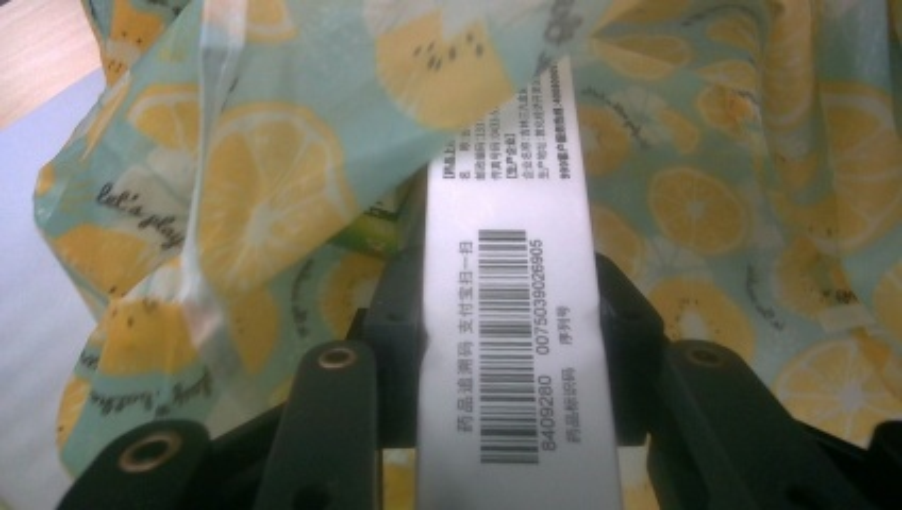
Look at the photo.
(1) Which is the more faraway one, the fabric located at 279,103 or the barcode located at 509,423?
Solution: The fabric.
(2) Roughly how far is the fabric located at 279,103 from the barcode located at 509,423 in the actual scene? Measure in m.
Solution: 0.068 meters.
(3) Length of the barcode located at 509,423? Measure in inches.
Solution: 1.4 inches.
